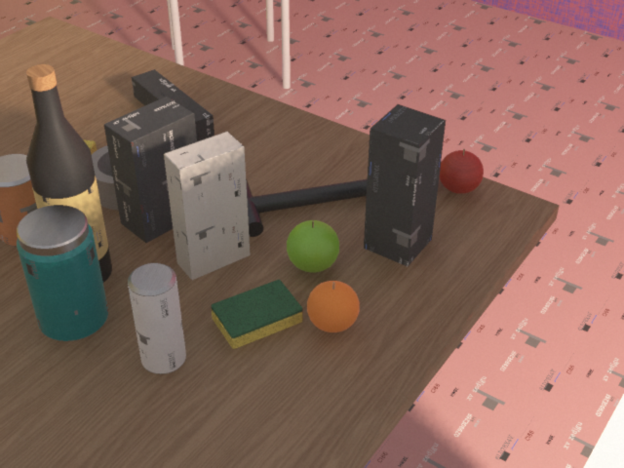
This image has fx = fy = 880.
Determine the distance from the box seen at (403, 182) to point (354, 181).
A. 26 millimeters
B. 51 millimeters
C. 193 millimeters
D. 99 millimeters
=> C. 193 millimeters
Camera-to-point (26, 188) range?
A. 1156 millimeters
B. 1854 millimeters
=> A. 1156 millimeters
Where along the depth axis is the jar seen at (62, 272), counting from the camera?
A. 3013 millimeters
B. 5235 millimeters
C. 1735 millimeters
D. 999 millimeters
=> D. 999 millimeters
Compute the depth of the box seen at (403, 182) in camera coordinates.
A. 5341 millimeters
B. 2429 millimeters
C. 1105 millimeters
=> C. 1105 millimeters
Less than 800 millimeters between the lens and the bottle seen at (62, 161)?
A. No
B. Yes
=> A. No
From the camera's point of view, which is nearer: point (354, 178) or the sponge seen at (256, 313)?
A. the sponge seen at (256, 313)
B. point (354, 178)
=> A. the sponge seen at (256, 313)
